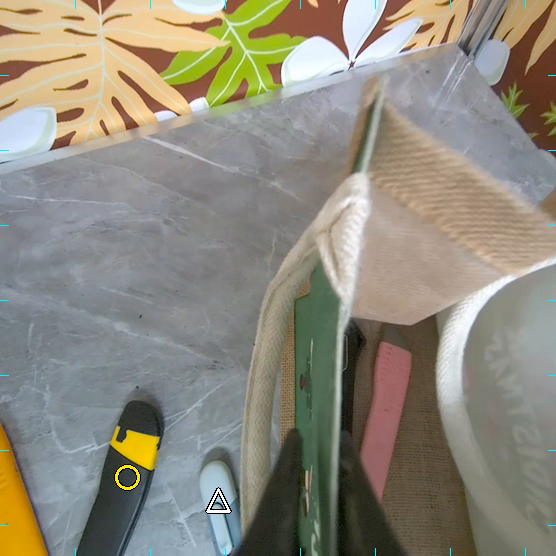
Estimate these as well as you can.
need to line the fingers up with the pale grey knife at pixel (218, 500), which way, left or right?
left
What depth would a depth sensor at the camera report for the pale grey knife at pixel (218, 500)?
around 10 in
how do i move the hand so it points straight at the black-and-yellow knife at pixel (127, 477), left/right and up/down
left by 6 in, down by 6 in
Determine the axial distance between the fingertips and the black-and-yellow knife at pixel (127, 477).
around 4 in
